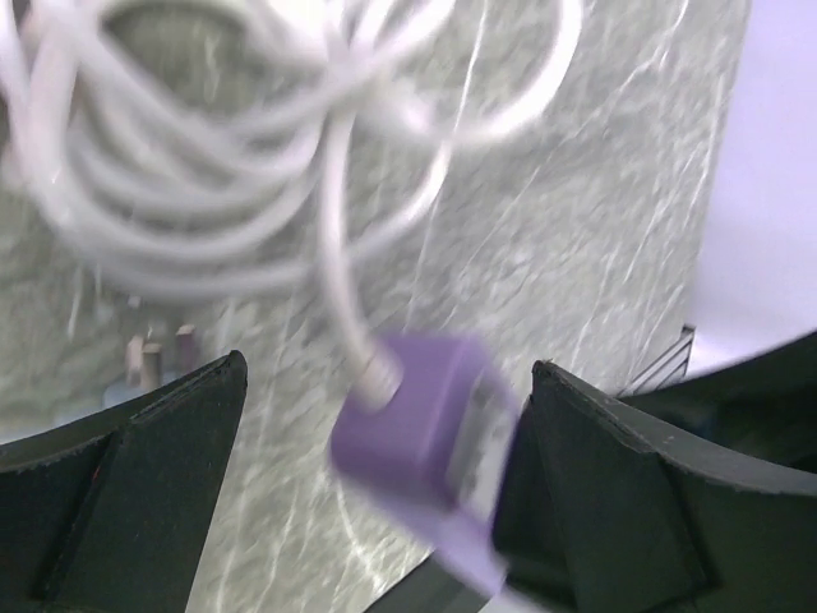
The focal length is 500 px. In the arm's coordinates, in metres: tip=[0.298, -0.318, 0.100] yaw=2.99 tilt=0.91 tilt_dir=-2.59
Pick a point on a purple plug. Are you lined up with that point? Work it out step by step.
Purple plug: at (424, 456)
Where the gripper would land if lowered vertically: (386, 369)
Gap right in the image ≈ -0.014 m, after correcting for the viewing angle (in raw pixels, the point is right of the landing spot)
Gap up in the image ≈ -0.007 m
Image right, in the arm's axes = (cos(yaw), sin(yaw)) = (cos(2.99), sin(2.99)) = (-0.989, 0.151)
Image up, in the arm's axes = (-sin(yaw), cos(yaw)) = (-0.151, -0.989)
Move = gap right × image right + gap up × image up = -0.014 × (-0.989, 0.151) + (-0.007) × (-0.151, -0.989) = (0.015, 0.005) m
New position = tip + move = (0.298, -0.318) + (0.015, 0.005) = (0.313, -0.313) m
Length of the move = √(0.015² + 0.005²) = 0.016 m
Lined up (within 0.02 m)? 0.016 < 0.02, so yes
